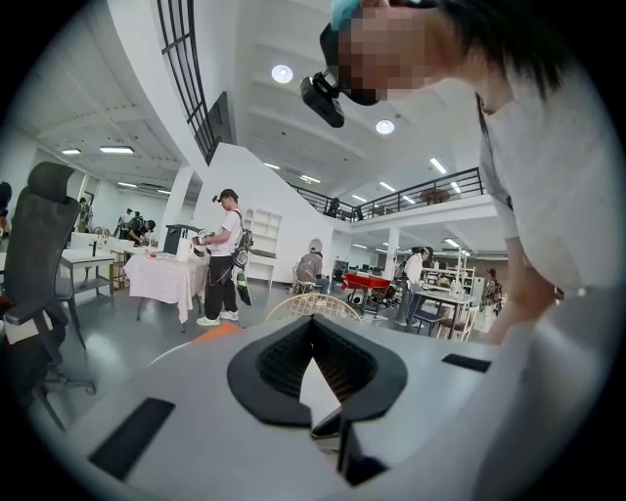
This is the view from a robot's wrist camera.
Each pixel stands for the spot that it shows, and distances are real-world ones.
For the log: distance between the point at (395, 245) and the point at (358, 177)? 4.22 m
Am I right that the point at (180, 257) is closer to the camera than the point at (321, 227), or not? yes
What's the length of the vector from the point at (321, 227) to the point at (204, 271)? 3.50 m
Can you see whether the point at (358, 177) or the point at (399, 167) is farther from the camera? the point at (358, 177)
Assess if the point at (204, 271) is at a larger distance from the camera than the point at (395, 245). no
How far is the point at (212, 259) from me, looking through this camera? 1.43 m
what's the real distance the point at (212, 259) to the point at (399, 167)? 7.60 m
